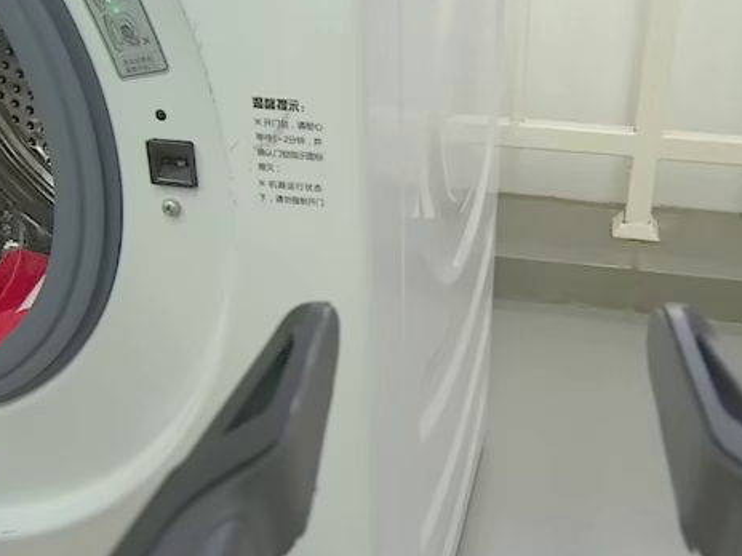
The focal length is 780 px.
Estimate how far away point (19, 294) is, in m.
0.473
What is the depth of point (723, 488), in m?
0.080
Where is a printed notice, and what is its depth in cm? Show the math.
Pixel: (287, 130)
Endpoints: (289, 98), (289, 206)
Span in pixels = 206 - 98 = 108 px
Actual span ≈ 4.7 cm
Depth = focal length · actual span / span in pixels = 780 · 4.7 / 108 = 33.9 cm
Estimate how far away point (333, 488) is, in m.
0.406
